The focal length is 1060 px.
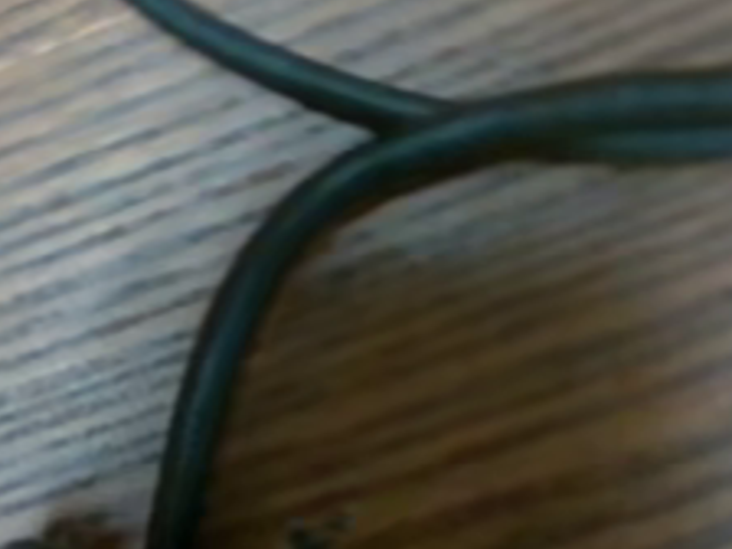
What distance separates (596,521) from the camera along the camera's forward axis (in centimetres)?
10.2

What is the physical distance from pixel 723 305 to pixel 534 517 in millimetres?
26

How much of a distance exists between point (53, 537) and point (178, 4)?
54 mm

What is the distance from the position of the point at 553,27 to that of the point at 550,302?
0.087 feet

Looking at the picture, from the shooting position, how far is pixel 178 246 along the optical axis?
0.339 feet

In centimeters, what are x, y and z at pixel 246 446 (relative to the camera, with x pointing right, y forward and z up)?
(-1.2, 10.2, -1.6)

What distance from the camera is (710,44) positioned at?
0.106 meters

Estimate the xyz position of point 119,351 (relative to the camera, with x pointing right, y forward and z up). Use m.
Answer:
(-0.024, 0.102, -0.008)

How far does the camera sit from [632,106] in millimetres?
103

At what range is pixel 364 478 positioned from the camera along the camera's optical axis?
4.01 inches

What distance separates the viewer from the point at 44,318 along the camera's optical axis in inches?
4.04

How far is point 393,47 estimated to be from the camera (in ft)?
0.346

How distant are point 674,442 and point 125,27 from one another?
2.59 inches

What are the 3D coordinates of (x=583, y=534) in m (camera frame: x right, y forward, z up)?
(0.019, 0.102, -0.023)

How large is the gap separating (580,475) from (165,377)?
3.9 cm

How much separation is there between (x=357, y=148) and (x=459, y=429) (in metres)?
0.028

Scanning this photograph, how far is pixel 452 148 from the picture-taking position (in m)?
0.103

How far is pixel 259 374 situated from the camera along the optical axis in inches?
4.04
